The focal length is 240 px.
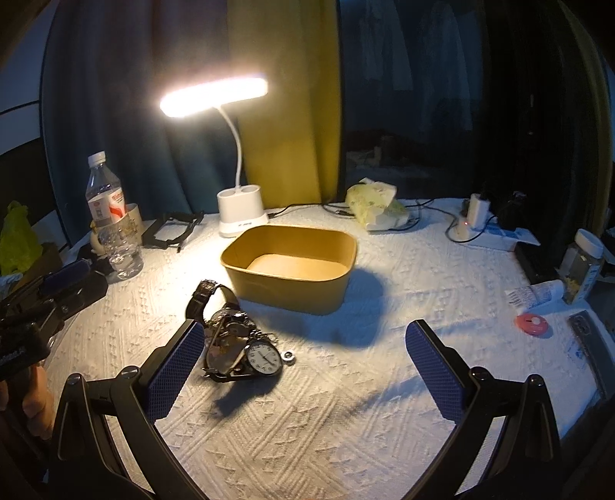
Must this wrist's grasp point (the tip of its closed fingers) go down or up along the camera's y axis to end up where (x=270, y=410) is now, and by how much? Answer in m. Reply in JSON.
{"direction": "down", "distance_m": 0.099}

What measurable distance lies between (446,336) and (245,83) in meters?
0.398

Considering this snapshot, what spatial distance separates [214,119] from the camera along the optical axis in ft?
1.418

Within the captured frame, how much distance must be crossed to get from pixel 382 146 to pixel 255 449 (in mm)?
612

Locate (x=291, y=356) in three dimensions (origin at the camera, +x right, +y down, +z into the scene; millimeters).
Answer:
(-14, 101, 217)

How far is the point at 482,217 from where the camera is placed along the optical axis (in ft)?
1.130

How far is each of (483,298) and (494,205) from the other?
215 mm

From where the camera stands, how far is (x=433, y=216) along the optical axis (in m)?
0.471

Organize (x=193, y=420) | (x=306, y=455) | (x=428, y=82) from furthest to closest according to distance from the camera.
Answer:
(x=428, y=82)
(x=193, y=420)
(x=306, y=455)

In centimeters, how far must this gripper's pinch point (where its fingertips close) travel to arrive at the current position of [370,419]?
11.8

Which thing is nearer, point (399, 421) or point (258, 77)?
point (399, 421)

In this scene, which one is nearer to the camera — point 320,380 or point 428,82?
point 320,380

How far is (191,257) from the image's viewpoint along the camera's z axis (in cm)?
38.7

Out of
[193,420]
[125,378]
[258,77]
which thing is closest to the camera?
[125,378]

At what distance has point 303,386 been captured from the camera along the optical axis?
192 mm

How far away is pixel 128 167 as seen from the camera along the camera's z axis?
453 millimetres

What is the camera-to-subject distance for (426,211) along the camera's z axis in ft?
1.636

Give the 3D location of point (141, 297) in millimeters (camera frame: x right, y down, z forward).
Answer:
(-253, 66, 293)

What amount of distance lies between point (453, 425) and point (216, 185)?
1.959 feet

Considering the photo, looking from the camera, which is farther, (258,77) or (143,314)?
(143,314)

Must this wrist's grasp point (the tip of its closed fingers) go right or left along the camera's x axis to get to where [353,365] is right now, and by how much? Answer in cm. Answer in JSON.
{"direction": "right", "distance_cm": 4.5}

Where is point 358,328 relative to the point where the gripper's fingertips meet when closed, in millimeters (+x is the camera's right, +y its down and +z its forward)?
(56, 45, 117)

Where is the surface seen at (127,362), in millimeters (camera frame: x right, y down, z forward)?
(-212, 127, 197)

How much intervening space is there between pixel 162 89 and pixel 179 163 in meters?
0.191

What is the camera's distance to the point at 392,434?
0.141 meters

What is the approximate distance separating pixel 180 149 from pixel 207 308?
1.290 feet

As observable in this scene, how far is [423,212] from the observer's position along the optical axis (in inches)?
19.52
